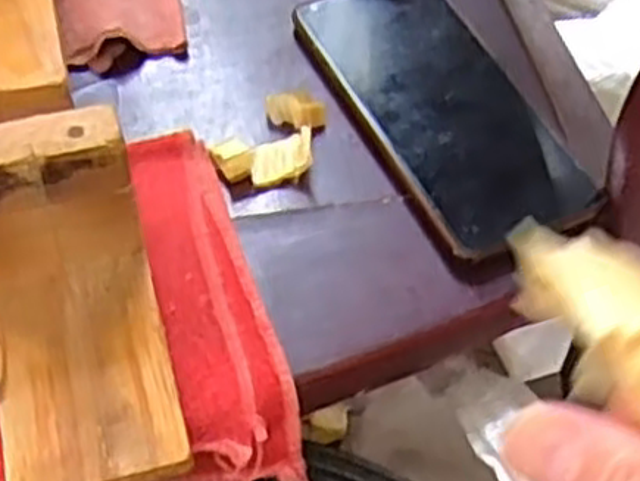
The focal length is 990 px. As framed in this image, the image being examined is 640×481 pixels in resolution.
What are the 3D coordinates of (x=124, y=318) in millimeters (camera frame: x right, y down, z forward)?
(-72, 29, 366)

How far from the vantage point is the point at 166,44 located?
1.555 ft

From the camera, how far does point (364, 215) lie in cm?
42.5

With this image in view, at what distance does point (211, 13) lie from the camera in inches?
19.44

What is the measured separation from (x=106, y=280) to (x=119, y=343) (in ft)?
0.091

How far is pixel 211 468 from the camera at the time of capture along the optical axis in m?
0.362

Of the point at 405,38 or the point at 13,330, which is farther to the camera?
the point at 405,38

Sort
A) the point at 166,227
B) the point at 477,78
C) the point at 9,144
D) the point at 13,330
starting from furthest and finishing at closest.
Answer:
the point at 477,78 → the point at 166,227 → the point at 13,330 → the point at 9,144

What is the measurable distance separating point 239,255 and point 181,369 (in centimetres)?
5.5

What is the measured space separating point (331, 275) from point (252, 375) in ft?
0.192

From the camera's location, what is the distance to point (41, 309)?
1.201ft

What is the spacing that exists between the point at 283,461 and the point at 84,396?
0.077 m

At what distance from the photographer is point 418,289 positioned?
1.324ft

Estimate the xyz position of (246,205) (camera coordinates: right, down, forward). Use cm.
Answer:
(-3.2, -1.5, 42.7)

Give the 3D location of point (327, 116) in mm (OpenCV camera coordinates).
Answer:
(3, -56, 450)

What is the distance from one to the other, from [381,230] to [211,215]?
0.236ft

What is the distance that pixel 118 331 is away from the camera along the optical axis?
362 millimetres

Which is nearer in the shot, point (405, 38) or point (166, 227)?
point (166, 227)

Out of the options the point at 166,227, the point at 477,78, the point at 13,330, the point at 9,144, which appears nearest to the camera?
the point at 9,144

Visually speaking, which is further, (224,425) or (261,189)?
(261,189)

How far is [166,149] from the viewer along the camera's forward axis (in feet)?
1.411

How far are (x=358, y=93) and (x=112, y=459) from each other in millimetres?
205

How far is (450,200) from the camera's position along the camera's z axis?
42.1 centimetres
